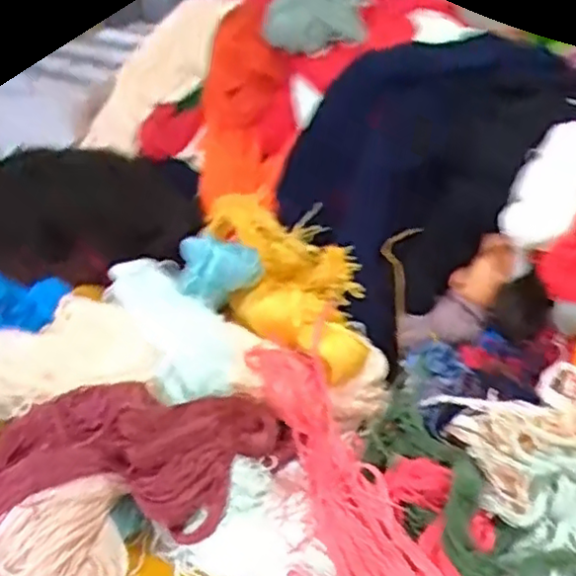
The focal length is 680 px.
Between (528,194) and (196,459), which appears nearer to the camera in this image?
(196,459)

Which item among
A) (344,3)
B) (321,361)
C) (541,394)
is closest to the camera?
(541,394)

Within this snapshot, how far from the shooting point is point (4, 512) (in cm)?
55.1

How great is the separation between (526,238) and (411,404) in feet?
0.64

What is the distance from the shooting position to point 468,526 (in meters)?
0.54

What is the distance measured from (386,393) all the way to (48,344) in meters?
0.36

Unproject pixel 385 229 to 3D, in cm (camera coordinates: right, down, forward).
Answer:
(10.5, -6.3, 73.0)

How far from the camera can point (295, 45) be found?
2.703 feet

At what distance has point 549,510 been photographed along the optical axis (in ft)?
1.78

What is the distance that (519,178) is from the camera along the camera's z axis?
66.6cm

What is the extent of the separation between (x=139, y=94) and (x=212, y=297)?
0.44 meters

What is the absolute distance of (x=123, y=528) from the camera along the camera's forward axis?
23.31 inches

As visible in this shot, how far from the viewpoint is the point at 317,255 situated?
788mm

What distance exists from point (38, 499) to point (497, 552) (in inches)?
14.57

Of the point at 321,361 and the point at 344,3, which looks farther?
the point at 344,3

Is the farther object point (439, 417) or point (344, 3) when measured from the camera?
point (344, 3)

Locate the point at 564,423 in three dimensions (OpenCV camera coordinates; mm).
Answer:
(235, 115, 569)

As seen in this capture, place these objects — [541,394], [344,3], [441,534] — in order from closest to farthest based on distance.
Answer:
[441,534] < [541,394] < [344,3]

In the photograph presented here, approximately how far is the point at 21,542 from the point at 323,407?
29.0 centimetres

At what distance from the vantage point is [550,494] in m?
0.55

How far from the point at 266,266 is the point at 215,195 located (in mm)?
183

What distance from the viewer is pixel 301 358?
678mm

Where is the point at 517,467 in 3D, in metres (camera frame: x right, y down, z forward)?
(0.186, 0.146, 0.546)
